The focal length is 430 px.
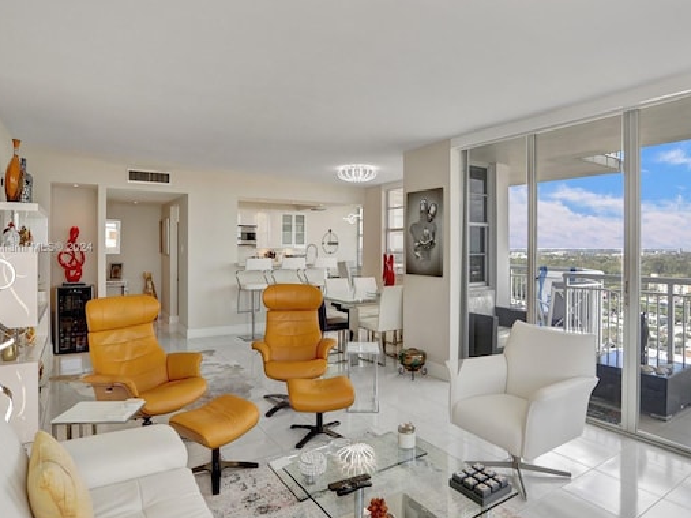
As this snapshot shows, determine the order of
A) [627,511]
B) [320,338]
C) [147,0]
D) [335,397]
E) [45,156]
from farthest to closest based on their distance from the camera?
[45,156] → [320,338] → [335,397] → [627,511] → [147,0]

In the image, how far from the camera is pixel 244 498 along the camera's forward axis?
8.40 feet

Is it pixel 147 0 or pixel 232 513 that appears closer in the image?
pixel 147 0

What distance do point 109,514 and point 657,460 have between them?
338cm

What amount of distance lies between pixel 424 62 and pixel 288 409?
10.0 ft

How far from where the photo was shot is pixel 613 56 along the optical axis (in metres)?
2.58

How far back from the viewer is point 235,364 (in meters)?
5.35

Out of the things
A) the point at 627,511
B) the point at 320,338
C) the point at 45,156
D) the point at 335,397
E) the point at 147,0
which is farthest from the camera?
the point at 45,156

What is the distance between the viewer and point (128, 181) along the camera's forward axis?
20.1 feet

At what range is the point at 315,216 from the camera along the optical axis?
9.74 meters

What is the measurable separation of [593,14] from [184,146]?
4.32 meters

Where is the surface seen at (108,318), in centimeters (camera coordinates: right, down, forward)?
(-178, 44, 329)

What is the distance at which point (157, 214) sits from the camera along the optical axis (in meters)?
8.63

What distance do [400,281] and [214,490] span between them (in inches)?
227

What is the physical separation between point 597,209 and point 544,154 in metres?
0.73

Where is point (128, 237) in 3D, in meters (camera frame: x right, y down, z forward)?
(-4.16, -0.41, 8.35)

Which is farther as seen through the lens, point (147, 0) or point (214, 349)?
point (214, 349)

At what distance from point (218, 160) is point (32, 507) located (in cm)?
495

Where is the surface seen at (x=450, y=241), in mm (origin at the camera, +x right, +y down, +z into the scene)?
(1171, -193, 4758)

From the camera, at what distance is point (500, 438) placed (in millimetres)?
2570

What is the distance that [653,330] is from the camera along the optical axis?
3.33 meters

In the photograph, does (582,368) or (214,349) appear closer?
(582,368)

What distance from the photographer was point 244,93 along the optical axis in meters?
3.27
